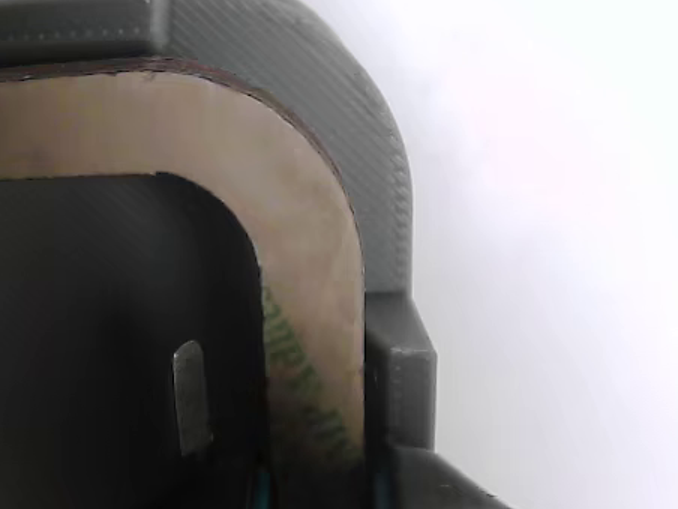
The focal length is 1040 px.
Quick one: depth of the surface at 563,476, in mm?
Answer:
roughly 217 mm
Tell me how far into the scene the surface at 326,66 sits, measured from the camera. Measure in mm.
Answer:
roughly 135 mm
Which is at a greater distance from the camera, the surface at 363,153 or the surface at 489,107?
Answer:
the surface at 489,107
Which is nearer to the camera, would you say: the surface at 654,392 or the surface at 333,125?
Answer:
the surface at 333,125
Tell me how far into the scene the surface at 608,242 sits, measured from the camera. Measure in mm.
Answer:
roughly 202 mm
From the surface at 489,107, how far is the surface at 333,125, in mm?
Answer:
roughly 63 mm
